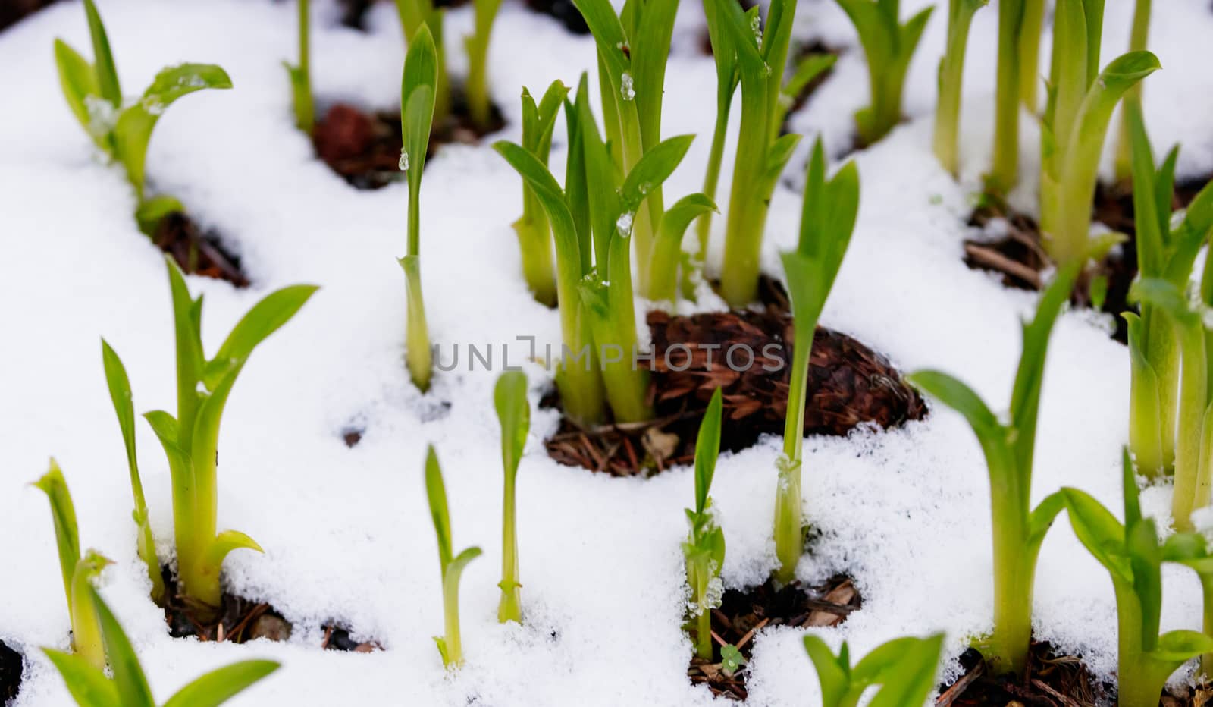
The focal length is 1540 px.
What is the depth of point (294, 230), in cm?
60.5
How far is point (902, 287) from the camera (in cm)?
57.6
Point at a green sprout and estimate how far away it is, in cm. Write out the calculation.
Location: (808, 306)
Edge pixels: (779, 579), (819, 139)
Span in the image = √((819 - 779)² + (579 - 139)²) = 442 px
Real span ≈ 12.5 cm
Distance from the camera = focal length · real span / span in the image = 1540 · 12.5 / 442 = 43.6 cm
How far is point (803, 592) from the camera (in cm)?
50.8
